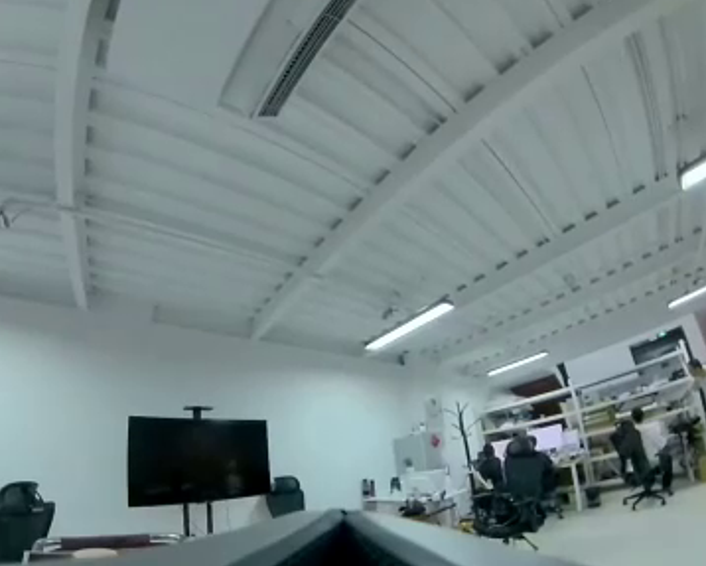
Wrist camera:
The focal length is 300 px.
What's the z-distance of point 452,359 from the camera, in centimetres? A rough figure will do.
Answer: roughly 437 cm
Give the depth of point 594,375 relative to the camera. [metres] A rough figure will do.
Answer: roughly 3.66 m
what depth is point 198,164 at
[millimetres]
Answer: roughly 1751 mm
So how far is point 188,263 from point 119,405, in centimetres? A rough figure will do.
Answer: roughly 148 cm
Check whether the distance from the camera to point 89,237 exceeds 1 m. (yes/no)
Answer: yes
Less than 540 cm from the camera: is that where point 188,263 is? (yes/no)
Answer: yes
